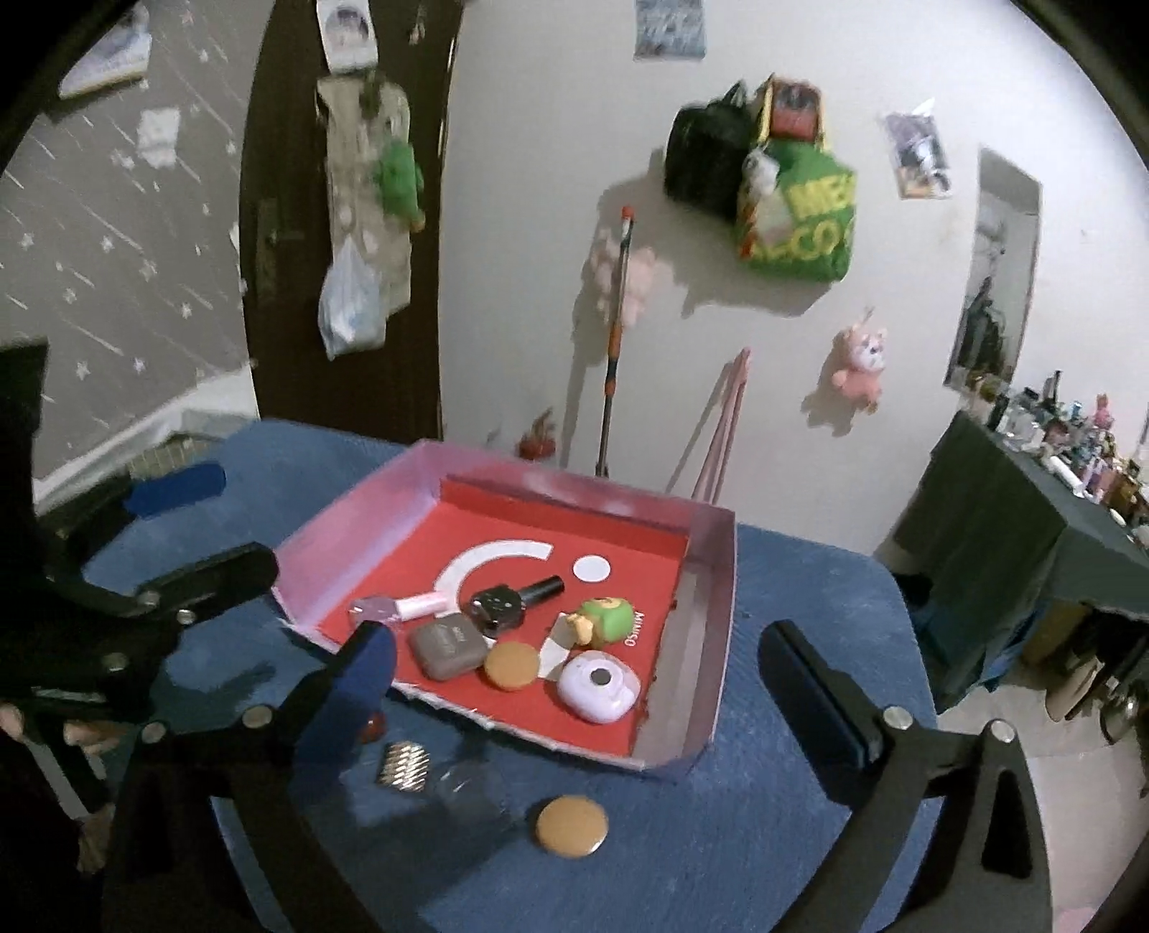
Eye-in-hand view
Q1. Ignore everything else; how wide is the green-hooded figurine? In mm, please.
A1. 32

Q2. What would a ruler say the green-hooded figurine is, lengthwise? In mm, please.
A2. 47

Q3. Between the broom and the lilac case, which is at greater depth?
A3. broom

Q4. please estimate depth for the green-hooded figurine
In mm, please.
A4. 295

